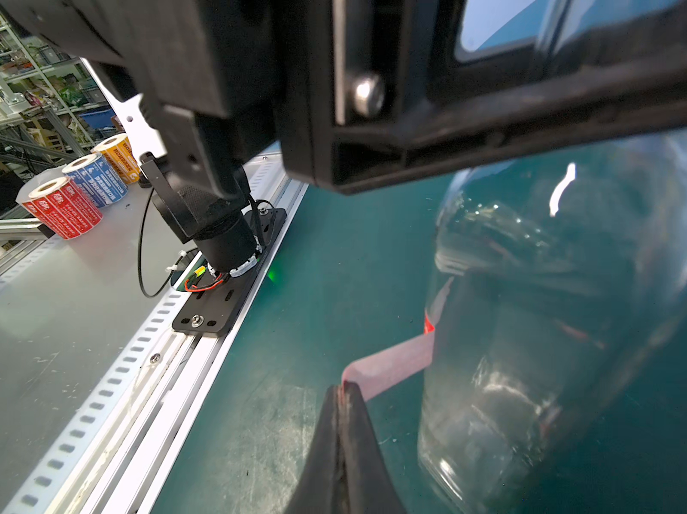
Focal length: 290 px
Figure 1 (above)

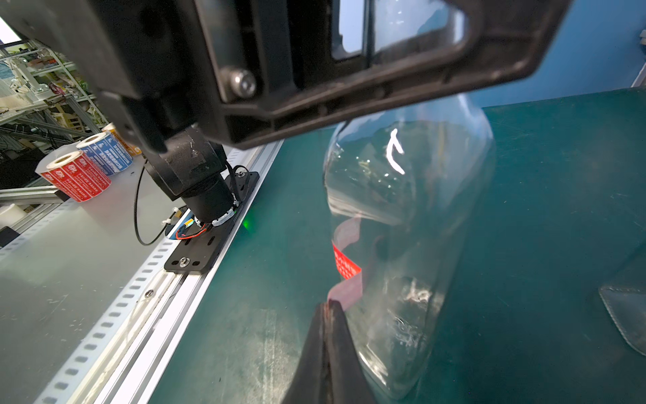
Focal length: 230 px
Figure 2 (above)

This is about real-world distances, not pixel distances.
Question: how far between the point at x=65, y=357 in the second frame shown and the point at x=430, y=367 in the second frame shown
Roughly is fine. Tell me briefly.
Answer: roughly 39 cm

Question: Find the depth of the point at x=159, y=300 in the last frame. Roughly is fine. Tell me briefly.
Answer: 29 cm from the camera.

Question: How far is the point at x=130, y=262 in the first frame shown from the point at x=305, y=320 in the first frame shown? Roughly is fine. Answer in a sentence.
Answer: I get 33 cm.

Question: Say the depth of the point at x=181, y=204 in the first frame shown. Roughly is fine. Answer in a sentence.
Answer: It's roughly 27 cm from the lens.

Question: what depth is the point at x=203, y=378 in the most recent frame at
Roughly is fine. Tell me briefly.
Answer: Somewhere near 22 cm.

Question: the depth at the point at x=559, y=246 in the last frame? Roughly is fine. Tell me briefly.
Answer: About 24 cm.

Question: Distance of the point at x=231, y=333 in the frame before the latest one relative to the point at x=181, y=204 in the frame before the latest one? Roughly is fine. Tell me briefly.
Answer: Roughly 14 cm in a straight line.

